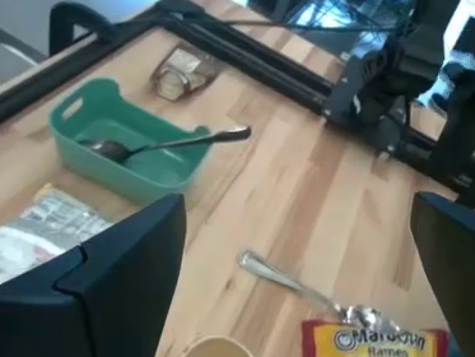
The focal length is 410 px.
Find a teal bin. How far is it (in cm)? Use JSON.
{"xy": [94, 116], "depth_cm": 47.8}
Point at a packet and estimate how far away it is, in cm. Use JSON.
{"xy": [57, 223], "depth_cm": 35.2}
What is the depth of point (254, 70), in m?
0.655
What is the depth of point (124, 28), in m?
0.604
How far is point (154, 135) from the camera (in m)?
0.490
